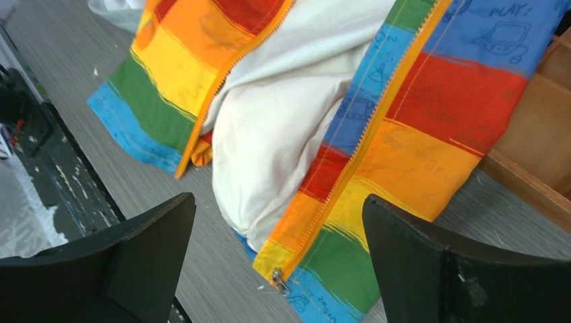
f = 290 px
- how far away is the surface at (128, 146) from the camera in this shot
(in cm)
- 36.2 centimeters
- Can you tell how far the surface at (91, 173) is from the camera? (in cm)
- 43.9 centimeters
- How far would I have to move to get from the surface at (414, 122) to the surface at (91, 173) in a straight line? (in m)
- 0.450 meters
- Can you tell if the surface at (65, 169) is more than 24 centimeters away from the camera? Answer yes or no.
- Yes
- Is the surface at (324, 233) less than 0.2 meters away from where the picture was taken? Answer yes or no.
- No
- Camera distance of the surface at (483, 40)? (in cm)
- 18.8 centimeters
